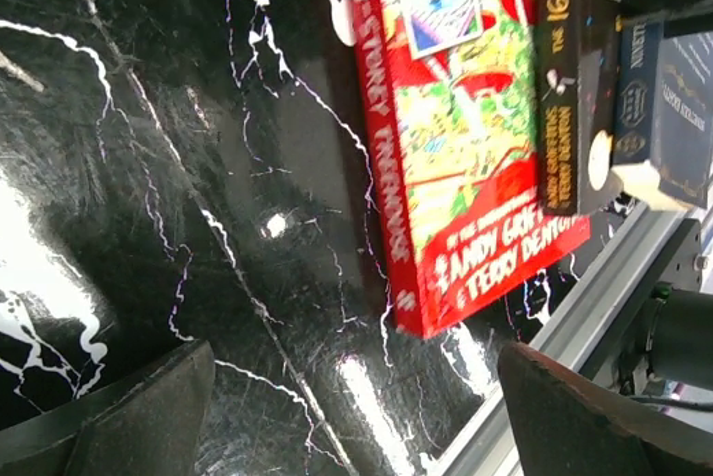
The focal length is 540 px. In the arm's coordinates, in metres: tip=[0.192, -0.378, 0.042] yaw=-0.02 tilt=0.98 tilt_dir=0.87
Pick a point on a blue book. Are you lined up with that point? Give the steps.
Blue book: at (673, 81)
Where the gripper would land if it went straight down: (290, 335)
Offset right in the picture ~ 0.189 m
Offset up in the picture ~ 0.102 m
Picture right, in the arm's axes = (cos(yaw), sin(yaw)) = (cos(-0.02), sin(-0.02)) = (1.000, -0.020)
Picture up, in the arm's axes = (-sin(yaw), cos(yaw)) = (0.020, 1.000)
Move = offset right * picture right + offset up * picture up = 0.189 * (1.000, -0.020) + 0.102 * (0.020, 1.000) = (0.191, 0.098) m
Goal = tip + move = (0.192, -0.378) + (0.191, 0.098) = (0.383, -0.280) m
Length of the move = sqrt(0.191**2 + 0.098**2) = 0.215 m
Lined up (within 0.02 m)? 0.215 >= 0.02, so no
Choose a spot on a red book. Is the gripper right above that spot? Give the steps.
Red book: at (442, 22)
Where the gripper would land if it went straight down: (290, 335)
Offset right in the picture ~ 0.049 m
Offset up in the picture ~ 0.102 m
Picture right, in the arm's axes = (cos(yaw), sin(yaw)) = (cos(-0.02), sin(-0.02)) = (1.000, -0.020)
Picture up, in the arm's axes = (-sin(yaw), cos(yaw)) = (0.020, 1.000)
Move = offset right * picture right + offset up * picture up = 0.049 * (1.000, -0.020) + 0.102 * (0.020, 1.000) = (0.051, 0.101) m
Goal = tip + move = (0.192, -0.378) + (0.051, 0.101) = (0.243, -0.277) m
Length of the move = sqrt(0.051**2 + 0.101**2) = 0.113 m
Lined up (within 0.02 m)? 0.113 >= 0.02, so no
